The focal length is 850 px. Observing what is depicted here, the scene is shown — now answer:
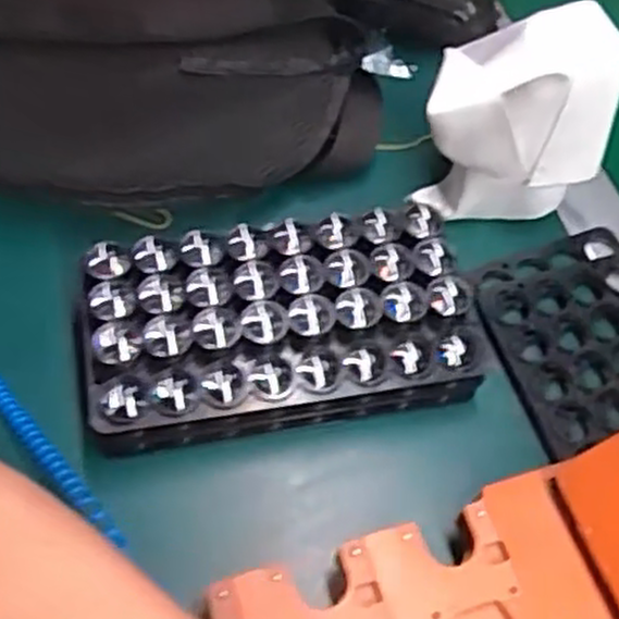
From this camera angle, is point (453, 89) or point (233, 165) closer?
point (453, 89)

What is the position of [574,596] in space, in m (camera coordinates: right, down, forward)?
(0.115, 0.124, 0.379)

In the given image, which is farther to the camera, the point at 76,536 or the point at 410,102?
the point at 410,102

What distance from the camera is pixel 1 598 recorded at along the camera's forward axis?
311 millimetres

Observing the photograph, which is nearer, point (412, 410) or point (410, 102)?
point (412, 410)

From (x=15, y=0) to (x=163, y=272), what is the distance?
24.3 centimetres

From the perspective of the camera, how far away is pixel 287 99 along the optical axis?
50.6cm

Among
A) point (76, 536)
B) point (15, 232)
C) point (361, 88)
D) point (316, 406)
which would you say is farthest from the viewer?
point (361, 88)

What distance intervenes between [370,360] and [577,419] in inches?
4.51

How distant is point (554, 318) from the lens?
0.48 metres

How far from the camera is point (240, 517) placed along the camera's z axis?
1.364ft

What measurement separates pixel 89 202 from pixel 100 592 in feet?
0.73

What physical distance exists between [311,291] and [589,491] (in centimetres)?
15.4

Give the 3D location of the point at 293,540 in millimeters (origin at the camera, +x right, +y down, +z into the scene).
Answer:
(-8, 110, 411)

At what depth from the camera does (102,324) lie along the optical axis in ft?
1.32

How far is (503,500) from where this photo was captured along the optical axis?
1.285 ft

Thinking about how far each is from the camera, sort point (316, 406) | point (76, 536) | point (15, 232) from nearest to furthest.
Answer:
point (76, 536) → point (316, 406) → point (15, 232)

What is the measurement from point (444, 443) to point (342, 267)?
10.7 centimetres

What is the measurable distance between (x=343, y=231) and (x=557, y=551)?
0.599ft

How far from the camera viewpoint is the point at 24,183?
45.5cm

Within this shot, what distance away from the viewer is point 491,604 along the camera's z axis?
14.67 inches

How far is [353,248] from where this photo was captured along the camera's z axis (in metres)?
0.43

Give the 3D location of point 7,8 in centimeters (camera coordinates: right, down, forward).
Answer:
(-19.4, -19.3, 52.8)
